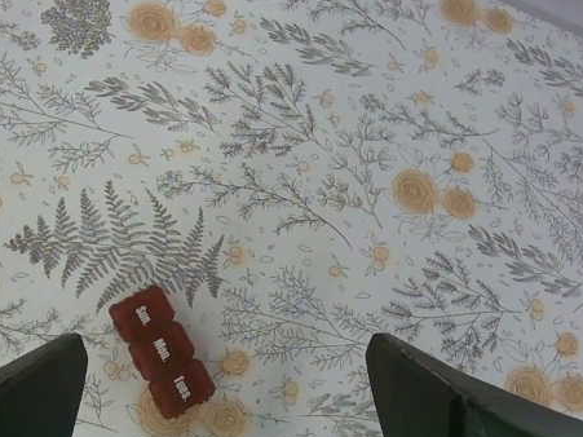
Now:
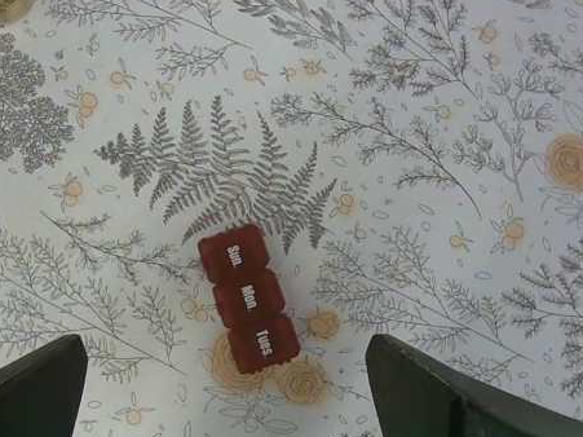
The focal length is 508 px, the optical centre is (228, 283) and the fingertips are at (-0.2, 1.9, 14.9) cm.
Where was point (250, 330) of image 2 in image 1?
[167, 379]
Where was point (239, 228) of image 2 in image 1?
[144, 290]
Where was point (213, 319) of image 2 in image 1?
[135, 376]
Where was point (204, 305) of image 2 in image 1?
[125, 365]
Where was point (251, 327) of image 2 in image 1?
[168, 376]
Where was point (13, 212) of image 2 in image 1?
out of view
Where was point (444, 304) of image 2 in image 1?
[335, 326]
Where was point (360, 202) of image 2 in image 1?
[247, 251]
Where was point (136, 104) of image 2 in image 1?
[37, 198]
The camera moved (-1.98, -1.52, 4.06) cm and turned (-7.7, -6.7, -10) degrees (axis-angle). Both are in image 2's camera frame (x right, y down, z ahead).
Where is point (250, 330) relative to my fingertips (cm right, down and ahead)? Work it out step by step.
Match in image 1: (167, 379)
Lens distortion: small
Corrected for the turn = (167, 379) rotated by (7.7, 6.7, 10) degrees = (217, 303)
Parallax in x = 217 - 250 = -33 px
Pixels from centre = 217 - 228 = -11 px
Depth = (focal length · move right - pixels from centre · move ahead) / parallax = (508 · (-1.98) - (-11) · 4.06) / (-33) = (-1005.84 - (-44.66)) / (-33) = -961.18 / (-33) = 29.1 cm
Right of the camera = (x - centre x) · depth / focal length = (250 - 228) · 29.1 / 508 = 1.3 cm
Down from the camera = (y - centre y) · depth / focal length = (330 - 283) · 29.1 / 508 = 2.7 cm
Offset = (right, down, depth) - fingertips = (1.3, 2.7, 29.1) - (-0.2, 1.9, 14.9) = (1.5, 0.8, 14.2) cm
Would closing now pinch that exact spot? no
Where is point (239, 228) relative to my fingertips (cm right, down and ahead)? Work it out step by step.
Match in image 1: (144, 290)
Lens distortion: small
Corrected for the turn = (144, 290) rotated by (7.7, 6.7, 10) degrees = (209, 212)
Parallax in x = 209 - 239 = -30 px
Pixels from centre = 209 - 228 = -19 px
Depth = (focal length · move right - pixels from centre · move ahead) / parallax = (508 · (-1.98) - (-19) · 4.06) / (-30) = (-1005.84 - (-77.14)) / (-30) = -928.7 / (-30) = 31.0 cm
Right of the camera = (x - centre x) · depth / focal length = (239 - 228) · 31.0 / 508 = 0.7 cm
Down from the camera = (y - centre y) · depth / focal length = (228 - 283) · 31.0 / 508 = -3.4 cm
Offset = (right, down, depth) - fingertips = (0.7, -3.4, 31.0) - (-0.2, 1.9, 14.9) = (0.9, -5.3, 16.1) cm
Would closing now pinch that exact spot? no
